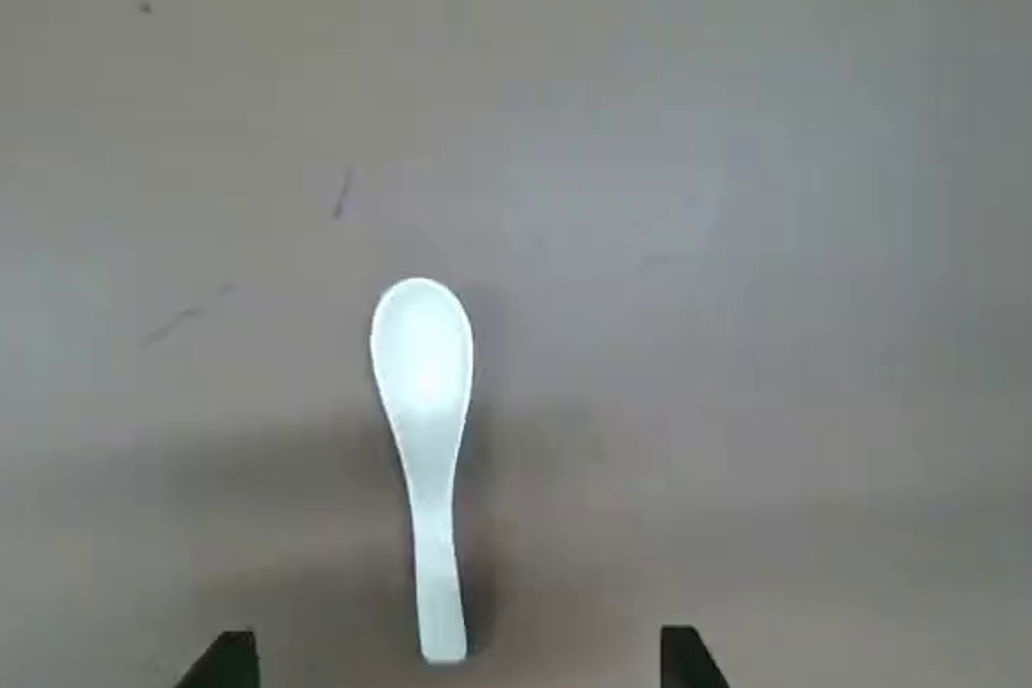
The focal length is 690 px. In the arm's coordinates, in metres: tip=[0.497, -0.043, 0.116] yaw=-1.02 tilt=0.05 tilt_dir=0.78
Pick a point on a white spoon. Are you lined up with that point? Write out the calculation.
White spoon: pixel (420, 325)
Spot straight below the gripper: (485, 515)
Gap right in the image: about -0.022 m
Gap up in the image: about 0.073 m
Image right, in the arm's axes = (cos(yaw), sin(yaw)) = (cos(-1.02), sin(-1.02)) = (0.523, -0.852)
Image up, in the arm's axes = (-sin(yaw), cos(yaw)) = (0.852, 0.523)
Move = gap right * image right + gap up * image up = -0.022 * (0.523, -0.852) + 0.073 * (0.852, 0.523) = (0.051, 0.057) m
Goal = tip + move = (0.497, -0.043) + (0.051, 0.057) = (0.548, 0.014) m
Distance to move = sqrt(0.051^2 + 0.057^2) = 0.076 m
Lined up (within 0.02 m)? 0.076 >= 0.02, so no
